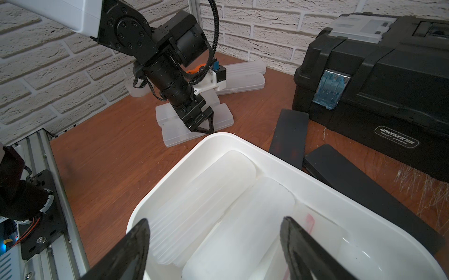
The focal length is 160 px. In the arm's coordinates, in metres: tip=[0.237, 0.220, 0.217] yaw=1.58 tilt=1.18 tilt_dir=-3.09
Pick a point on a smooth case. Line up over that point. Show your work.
Smooth case: pixel (243, 222)
Going straight down, the gripper lands at: (229, 262)
Offset right in the picture: about 0.026 m
Offset up in the picture: about 0.053 m
Picture right, in the arm's axes = (cos(yaw), sin(yaw)) = (cos(1.58), sin(1.58)) = (-0.009, 1.000)
Picture up, in the arm's axes = (-sin(yaw), cos(yaw)) = (-1.000, -0.009)
Move = offset right * picture right + offset up * picture up = 0.026 * (-0.009, 1.000) + 0.053 * (-1.000, -0.009) = (-0.053, 0.026) m
Target = tip + move = (0.237, 0.220) + (-0.053, 0.026) = (0.184, 0.246) m
Distance to move = sqrt((-0.053)^2 + 0.026^2) = 0.059 m
Lined up before the move (within 0.02 m)? 0.059 >= 0.02, so no
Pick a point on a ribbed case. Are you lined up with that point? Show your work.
Ribbed case: pixel (206, 188)
Going straight down, the gripper lands at: (229, 262)
Offset right in the picture: about -0.039 m
Offset up in the picture: about 0.104 m
Picture right, in the arm's axes = (cos(yaw), sin(yaw)) = (cos(1.58), sin(1.58)) = (-0.009, 1.000)
Picture up, in the arm's axes = (-sin(yaw), cos(yaw)) = (-1.000, -0.009)
Move = offset right * picture right + offset up * picture up = -0.039 * (-0.009, 1.000) + 0.104 * (-1.000, -0.009) = (-0.104, -0.040) m
Target = tip + move = (0.237, 0.220) + (-0.104, -0.040) = (0.133, 0.180) m
Distance to move = sqrt((-0.104)^2 + (-0.040)^2) = 0.111 m
Lined up (within 0.02 m)? 0.111 >= 0.02, so no
